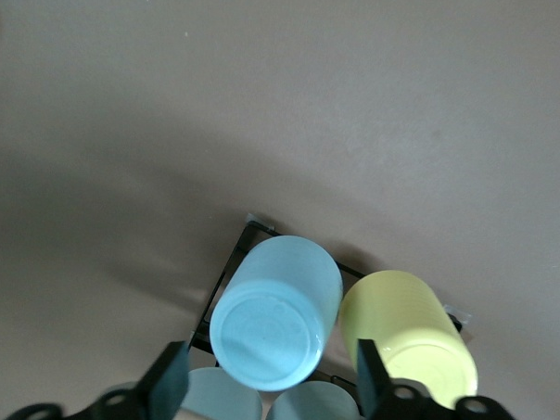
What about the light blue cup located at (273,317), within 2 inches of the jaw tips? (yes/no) Yes
